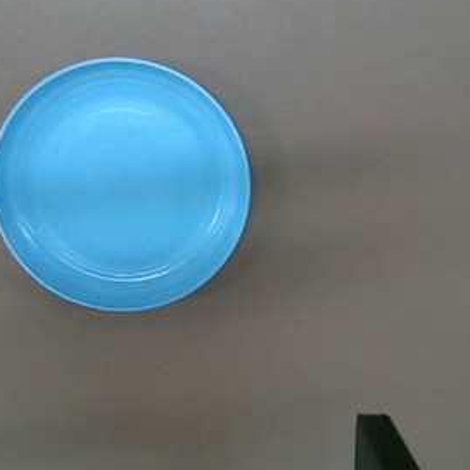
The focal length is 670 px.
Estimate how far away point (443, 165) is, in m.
0.54
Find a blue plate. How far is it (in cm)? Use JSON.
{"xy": [118, 166], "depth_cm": 52.7}
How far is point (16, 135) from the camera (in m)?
0.51
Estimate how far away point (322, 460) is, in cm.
58.8
